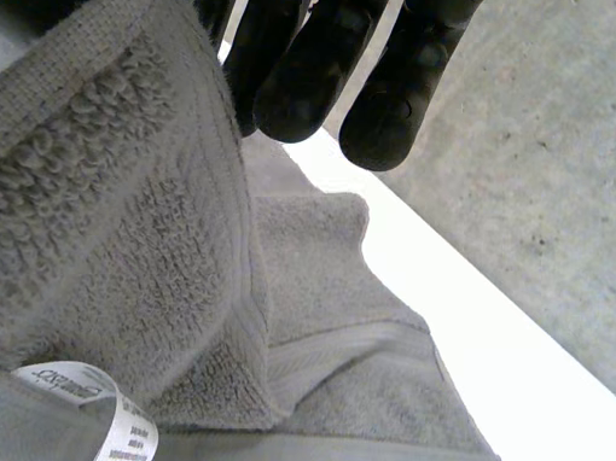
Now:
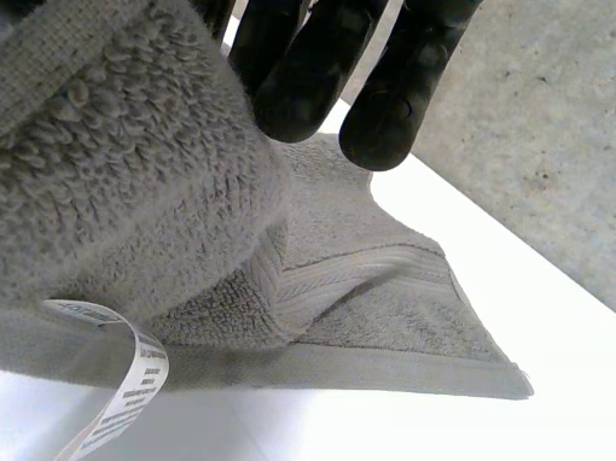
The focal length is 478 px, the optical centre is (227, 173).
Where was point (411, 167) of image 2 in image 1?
[406, 220]
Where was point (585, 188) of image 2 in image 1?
[581, 258]
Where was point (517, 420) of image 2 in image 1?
out of view
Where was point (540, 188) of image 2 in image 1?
[536, 254]
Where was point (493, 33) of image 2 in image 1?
[496, 94]
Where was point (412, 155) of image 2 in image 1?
[409, 205]
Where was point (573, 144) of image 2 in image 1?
[570, 212]
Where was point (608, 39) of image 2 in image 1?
[609, 111]
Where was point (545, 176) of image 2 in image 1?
[541, 242]
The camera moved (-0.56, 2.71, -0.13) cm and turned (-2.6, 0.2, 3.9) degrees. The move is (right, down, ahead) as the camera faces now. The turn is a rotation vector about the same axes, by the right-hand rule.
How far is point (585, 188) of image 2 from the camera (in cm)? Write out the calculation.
Match in image 1: (581, 258)
Lens distortion: small
Without the rotation = (581, 258) rotated by (2.6, -0.2, -3.9) degrees = (581, 212)
Disparity in y = 212 − 188 = 24 px
Pixels from centre = 212 − 173 = 39 px
Depth = (focal length × move down − pixels from centre × move ahead) / disparity = (478 × 2.71 − 39 × (-0.13)) / 24 = (1295.38 − (-5.07)) / 24 = 1300.45 / 24 = 54.2 cm
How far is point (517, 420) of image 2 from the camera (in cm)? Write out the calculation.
Match in image 1: out of view, so can't triangulate
Depth by eye ≈ 29.5 cm
